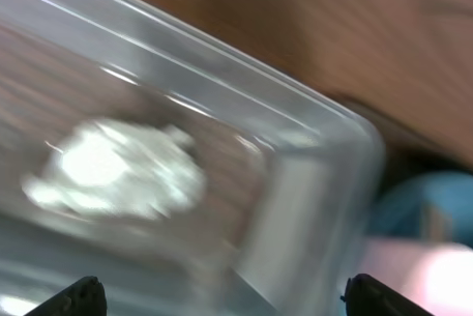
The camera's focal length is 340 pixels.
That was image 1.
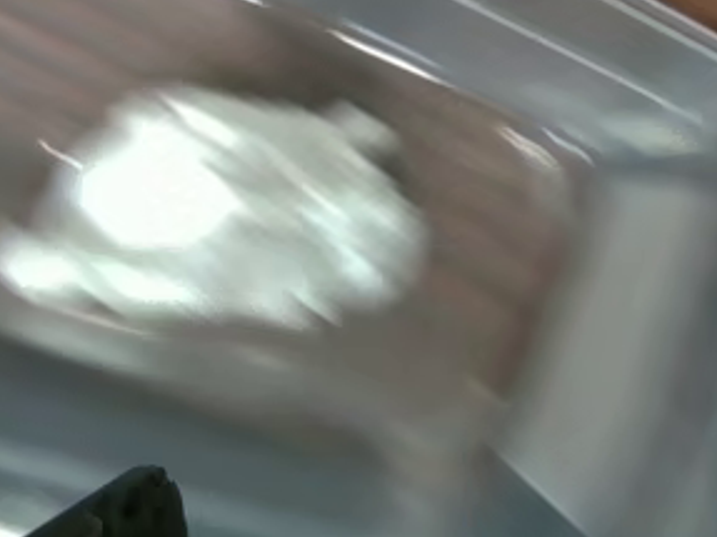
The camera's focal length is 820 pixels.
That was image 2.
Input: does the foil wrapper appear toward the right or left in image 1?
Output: left
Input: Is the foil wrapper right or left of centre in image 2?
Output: left
